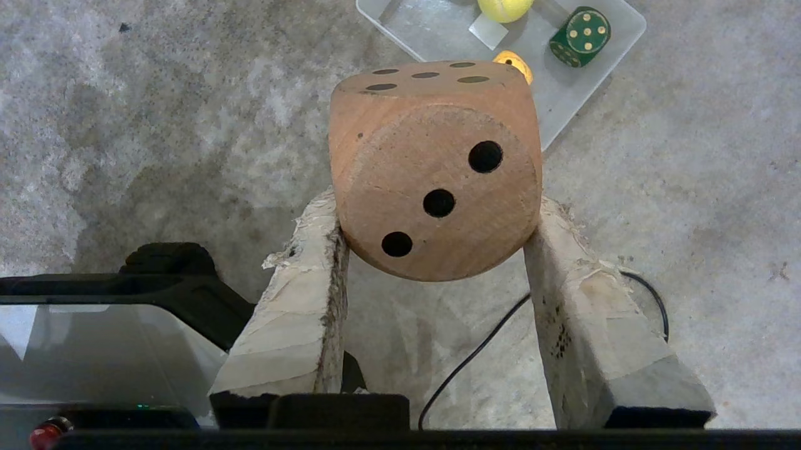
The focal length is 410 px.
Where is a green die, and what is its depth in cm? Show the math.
Position in the image: (579, 39)
Edge pixels: (564, 23), (598, 52)
Apparent size = sqrt((598 - 564)**2 + (52 - 23)**2) = 45 px
Actual size ~ 5.0 cm
Depth = focal length * actual size / apparent size = 410 * 5.0 / 45 = 45.6 cm
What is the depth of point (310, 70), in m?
0.52
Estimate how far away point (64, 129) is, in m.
0.56
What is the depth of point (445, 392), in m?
0.60
